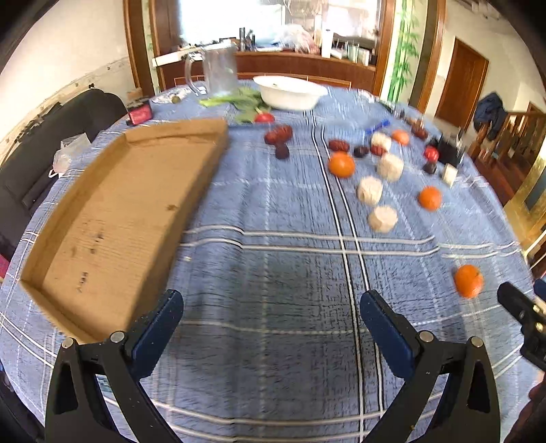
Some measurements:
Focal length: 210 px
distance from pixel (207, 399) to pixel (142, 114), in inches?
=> 20.4 in
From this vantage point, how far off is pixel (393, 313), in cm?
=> 7.7 cm
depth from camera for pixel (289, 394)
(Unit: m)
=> 0.109 m
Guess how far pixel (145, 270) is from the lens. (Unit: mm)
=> 124 mm
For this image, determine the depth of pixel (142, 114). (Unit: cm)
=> 35.7 cm
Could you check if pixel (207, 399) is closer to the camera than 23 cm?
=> Yes
